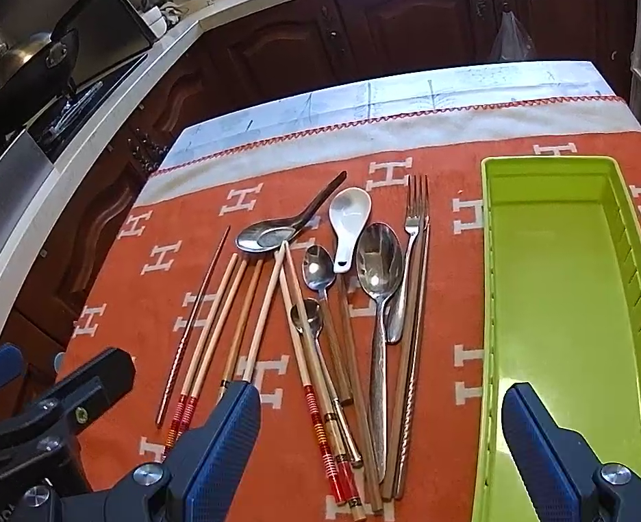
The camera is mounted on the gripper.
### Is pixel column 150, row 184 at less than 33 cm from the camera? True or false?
false

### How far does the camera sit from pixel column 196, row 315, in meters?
0.394 m

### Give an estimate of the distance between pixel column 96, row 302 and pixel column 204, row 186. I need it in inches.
8.0 in

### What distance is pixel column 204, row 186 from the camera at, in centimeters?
53.5 cm

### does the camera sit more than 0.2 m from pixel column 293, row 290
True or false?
true

